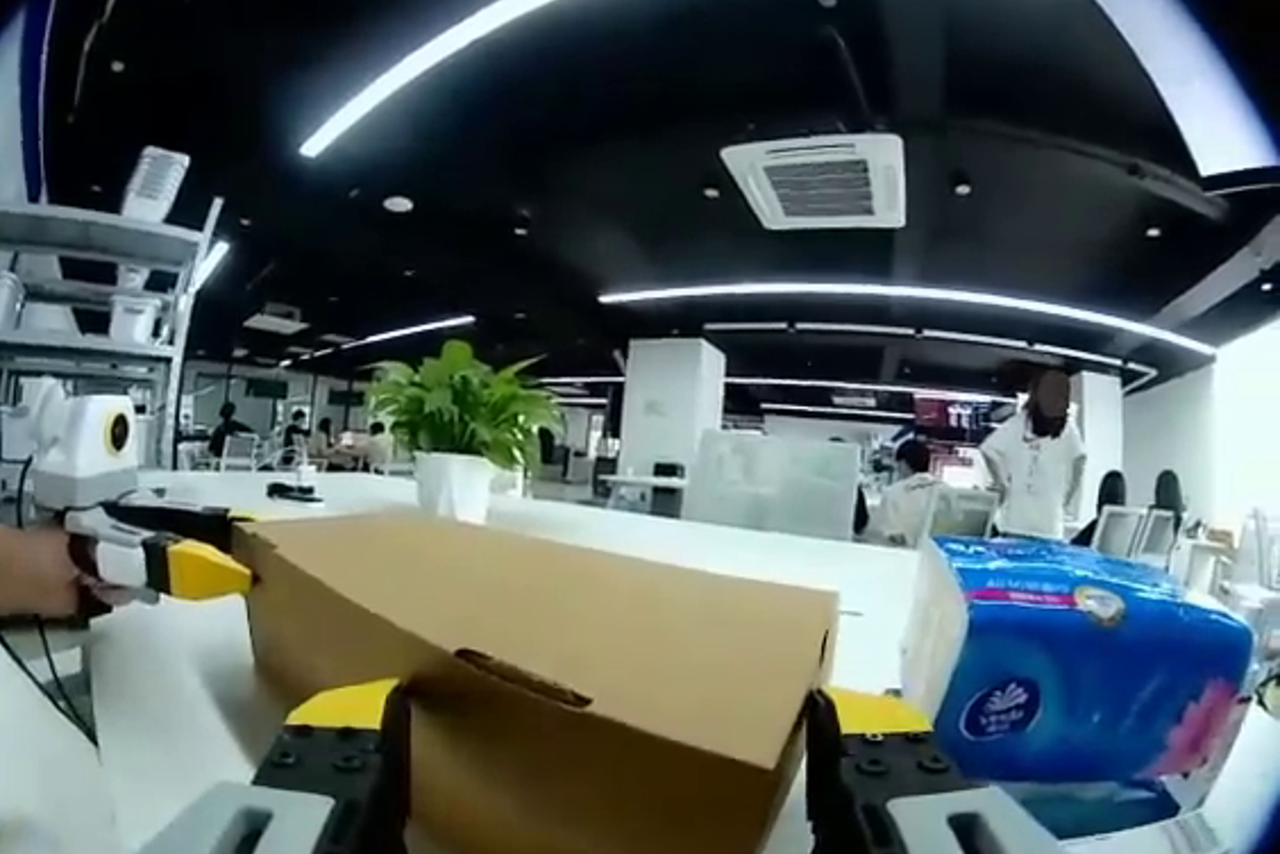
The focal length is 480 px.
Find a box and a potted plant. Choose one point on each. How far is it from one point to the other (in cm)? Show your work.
Box: pixel (607, 700), depth ≈ 9.3 cm
Potted plant: pixel (466, 416), depth ≈ 81.3 cm
Offset in the image plane ≈ 27.2 cm
Depth offset = 81.3 - 9.3 = 72.0 cm
Total distance = √(offset in the image plane² + depth offset²) = √(27.2² + 72.0²) = 77.0 cm
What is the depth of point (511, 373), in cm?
88.9
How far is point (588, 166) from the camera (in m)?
2.540
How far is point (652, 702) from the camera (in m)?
0.093
